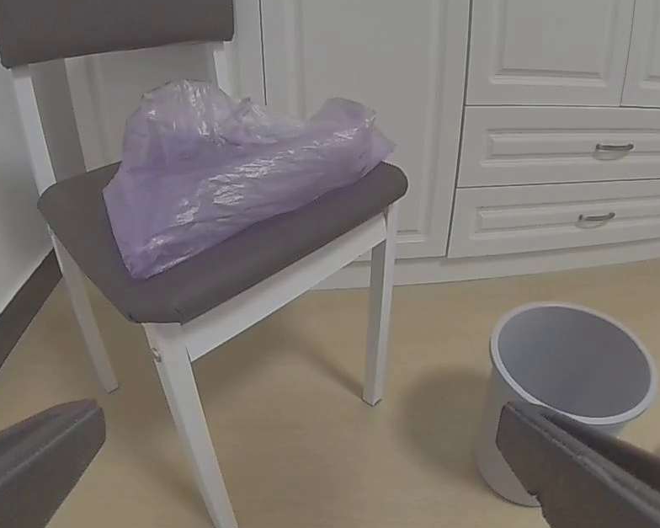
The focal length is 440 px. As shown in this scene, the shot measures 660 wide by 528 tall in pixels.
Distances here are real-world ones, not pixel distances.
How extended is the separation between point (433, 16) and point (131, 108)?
607 mm

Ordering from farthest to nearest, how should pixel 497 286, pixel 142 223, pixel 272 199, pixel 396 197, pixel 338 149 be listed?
pixel 497 286
pixel 396 197
pixel 338 149
pixel 272 199
pixel 142 223

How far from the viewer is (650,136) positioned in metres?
0.901

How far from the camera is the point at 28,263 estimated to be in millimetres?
935

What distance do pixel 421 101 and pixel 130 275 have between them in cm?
67.2

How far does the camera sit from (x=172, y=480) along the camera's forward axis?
63.9cm

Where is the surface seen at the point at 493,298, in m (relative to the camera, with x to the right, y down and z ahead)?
(0.392, 0.089, 1.028)

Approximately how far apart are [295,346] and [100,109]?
618mm

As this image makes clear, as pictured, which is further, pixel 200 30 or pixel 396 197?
pixel 200 30

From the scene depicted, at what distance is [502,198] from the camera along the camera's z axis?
3.130 ft

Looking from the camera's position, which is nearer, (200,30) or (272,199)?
(272,199)

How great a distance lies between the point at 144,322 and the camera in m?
0.331

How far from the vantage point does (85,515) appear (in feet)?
1.867

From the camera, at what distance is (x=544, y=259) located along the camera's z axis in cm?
107.6

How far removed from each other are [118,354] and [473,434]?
0.703 meters

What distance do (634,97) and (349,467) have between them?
97.4cm

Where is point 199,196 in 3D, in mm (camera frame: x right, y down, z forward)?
(-104, -52, 336)

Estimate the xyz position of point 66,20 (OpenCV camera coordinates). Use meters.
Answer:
(-0.346, -0.311, 0.454)

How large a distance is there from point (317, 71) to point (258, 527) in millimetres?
767

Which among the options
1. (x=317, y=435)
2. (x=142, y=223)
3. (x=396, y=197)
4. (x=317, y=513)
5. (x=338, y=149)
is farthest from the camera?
(x=317, y=435)

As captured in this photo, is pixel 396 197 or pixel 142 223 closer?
pixel 142 223

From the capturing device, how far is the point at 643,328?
905 mm

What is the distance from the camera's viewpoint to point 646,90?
83.7cm
